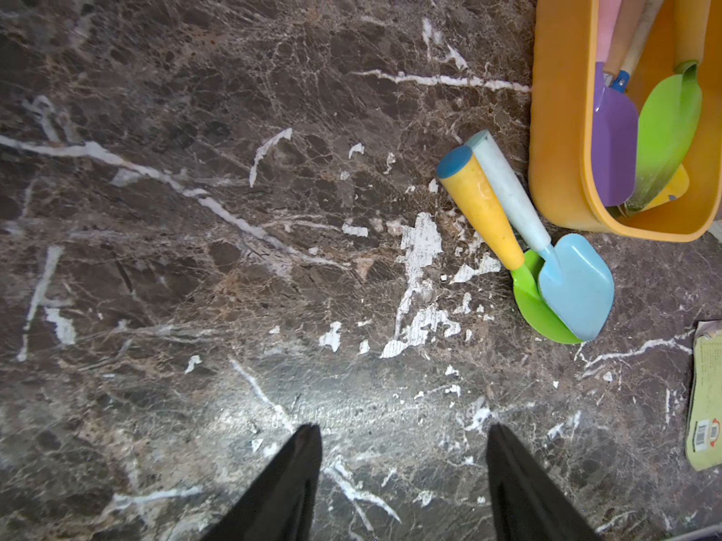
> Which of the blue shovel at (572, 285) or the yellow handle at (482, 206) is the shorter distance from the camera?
yellow handle
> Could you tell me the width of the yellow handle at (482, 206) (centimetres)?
2.2
